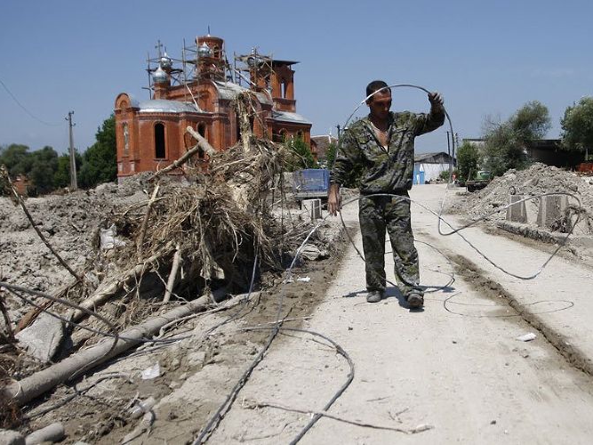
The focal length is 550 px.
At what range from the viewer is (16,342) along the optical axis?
462 centimetres

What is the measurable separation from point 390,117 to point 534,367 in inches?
122

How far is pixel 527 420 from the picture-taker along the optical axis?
120 inches

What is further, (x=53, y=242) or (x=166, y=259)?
(x=53, y=242)

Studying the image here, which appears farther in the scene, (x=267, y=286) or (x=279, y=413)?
(x=267, y=286)

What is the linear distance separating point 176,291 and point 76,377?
7.89 feet

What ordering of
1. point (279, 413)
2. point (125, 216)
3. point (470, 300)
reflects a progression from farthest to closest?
1. point (125, 216)
2. point (470, 300)
3. point (279, 413)

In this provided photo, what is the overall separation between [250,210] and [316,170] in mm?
19062

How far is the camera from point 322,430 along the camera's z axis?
3144mm

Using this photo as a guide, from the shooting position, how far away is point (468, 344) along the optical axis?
14.4ft

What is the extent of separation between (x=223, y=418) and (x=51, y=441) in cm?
107

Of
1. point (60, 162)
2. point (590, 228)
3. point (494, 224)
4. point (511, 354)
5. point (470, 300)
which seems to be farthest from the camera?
point (60, 162)

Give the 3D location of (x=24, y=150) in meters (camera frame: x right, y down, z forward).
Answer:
(-36.38, -9.58, 74.63)

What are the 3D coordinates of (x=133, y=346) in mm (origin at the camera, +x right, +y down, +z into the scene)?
(-1545, 1179, 5273)

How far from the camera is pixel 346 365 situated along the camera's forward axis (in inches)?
161

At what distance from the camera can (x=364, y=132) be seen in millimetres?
5888

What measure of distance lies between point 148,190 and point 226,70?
128 feet

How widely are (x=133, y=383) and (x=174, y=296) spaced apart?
8.27 ft

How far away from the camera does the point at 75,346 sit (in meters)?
5.75

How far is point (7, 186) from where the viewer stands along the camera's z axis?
18.2ft

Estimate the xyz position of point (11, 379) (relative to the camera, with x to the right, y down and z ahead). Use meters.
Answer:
(-2.06, 1.14, 4.04)

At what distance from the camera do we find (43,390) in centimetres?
418

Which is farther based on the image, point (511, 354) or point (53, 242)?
point (53, 242)
